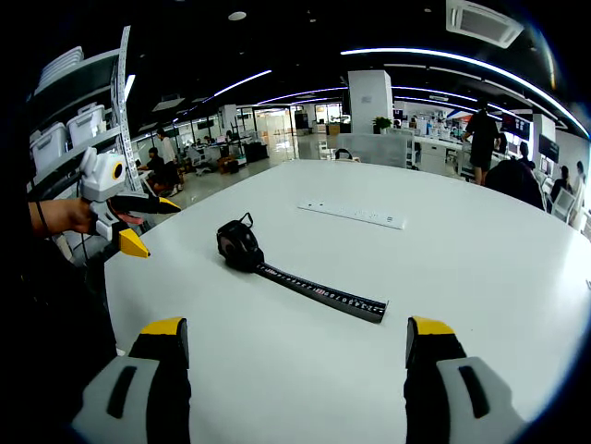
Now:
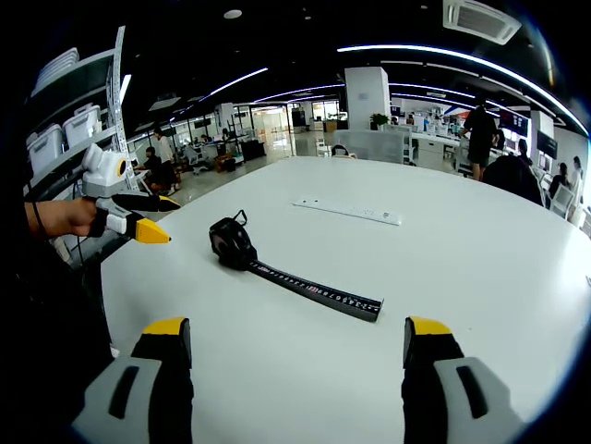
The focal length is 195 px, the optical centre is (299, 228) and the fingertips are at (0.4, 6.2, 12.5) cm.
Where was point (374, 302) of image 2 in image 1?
[379, 303]
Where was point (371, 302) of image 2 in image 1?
[376, 304]
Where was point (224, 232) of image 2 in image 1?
[232, 234]
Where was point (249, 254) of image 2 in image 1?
[257, 257]
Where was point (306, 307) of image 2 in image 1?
[311, 308]
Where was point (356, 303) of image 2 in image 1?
[362, 305]
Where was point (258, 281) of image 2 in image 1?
[264, 283]
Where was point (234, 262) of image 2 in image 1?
[241, 264]
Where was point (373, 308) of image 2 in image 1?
[378, 309]
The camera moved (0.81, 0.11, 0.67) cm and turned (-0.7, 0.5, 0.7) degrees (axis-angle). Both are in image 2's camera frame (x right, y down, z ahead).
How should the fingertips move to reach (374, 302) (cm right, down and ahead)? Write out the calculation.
Same point in image 1: (379, 303)
Lens distortion: too large to triangulate
Estimated depth ~ 23.5 cm
Right of the camera ~ 10.1 cm
Down from the camera ~ 9.8 cm
Offset = (right, down, depth) - fingertips = (10.1, 9.8, 23.5) - (0.4, 6.2, 12.5) = (9.7, 3.6, 11.0) cm
Between the fingers? no
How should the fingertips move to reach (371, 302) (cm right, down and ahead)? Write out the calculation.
Same point in image 1: (376, 304)
Lens distortion: too large to triangulate
Estimated depth ~ 23.5 cm
Right of the camera ~ 9.7 cm
Down from the camera ~ 9.9 cm
Offset = (right, down, depth) - fingertips = (9.7, 9.9, 23.5) - (0.4, 6.2, 12.5) = (9.3, 3.7, 11.0) cm
Between the fingers? no
